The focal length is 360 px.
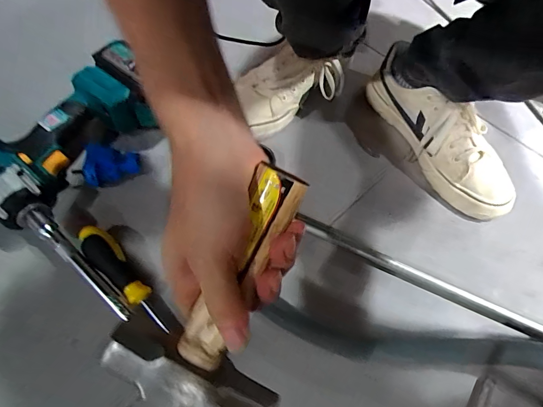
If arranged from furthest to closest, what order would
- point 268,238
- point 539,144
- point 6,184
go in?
point 539,144
point 6,184
point 268,238

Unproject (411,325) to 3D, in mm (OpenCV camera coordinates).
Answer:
(150, 130, 386)

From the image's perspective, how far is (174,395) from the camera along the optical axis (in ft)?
0.701

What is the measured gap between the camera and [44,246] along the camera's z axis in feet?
1.252

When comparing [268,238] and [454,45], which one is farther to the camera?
[454,45]

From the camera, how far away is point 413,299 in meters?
0.403

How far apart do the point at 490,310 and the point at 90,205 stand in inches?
18.82

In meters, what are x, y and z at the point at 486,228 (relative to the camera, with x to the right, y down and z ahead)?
(0.277, 0.032, 0.465)

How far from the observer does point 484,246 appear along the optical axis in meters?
0.450

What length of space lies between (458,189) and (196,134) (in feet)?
1.226

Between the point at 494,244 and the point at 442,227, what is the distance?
65mm

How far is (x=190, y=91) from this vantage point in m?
0.209

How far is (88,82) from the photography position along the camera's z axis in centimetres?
44.0

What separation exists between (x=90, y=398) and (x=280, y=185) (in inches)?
11.82

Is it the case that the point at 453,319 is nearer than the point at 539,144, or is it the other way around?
the point at 453,319

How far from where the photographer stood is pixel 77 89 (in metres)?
0.445

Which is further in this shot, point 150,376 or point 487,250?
point 487,250

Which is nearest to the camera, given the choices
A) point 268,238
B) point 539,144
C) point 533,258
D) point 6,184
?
point 268,238

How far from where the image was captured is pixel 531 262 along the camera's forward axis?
0.440m

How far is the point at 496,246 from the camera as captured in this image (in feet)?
1.479

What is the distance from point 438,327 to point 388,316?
0.053m

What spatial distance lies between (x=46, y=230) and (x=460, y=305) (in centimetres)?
45.3

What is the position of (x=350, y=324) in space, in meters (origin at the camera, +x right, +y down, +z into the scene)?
(0.083, 0.128, 0.378)
